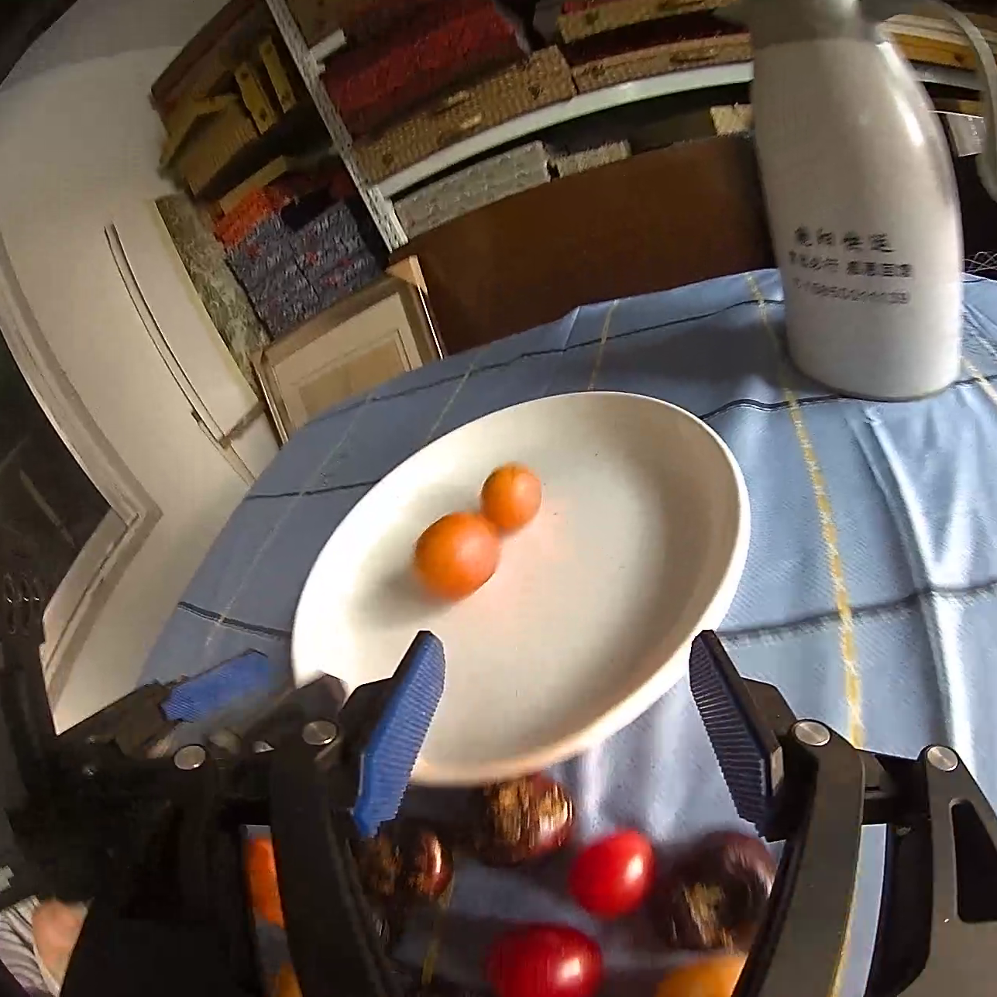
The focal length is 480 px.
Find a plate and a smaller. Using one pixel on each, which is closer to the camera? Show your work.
Plate: at (643, 610), depth ≈ 21.3 cm
Smaller: at (511, 496), depth ≈ 26.4 cm
Comparison: 21.3 < 26.4
Closer: plate
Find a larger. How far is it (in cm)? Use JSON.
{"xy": [457, 553], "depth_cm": 23.5}
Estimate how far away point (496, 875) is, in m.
0.15
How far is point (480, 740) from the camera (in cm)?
18.7
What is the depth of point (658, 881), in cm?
12.2
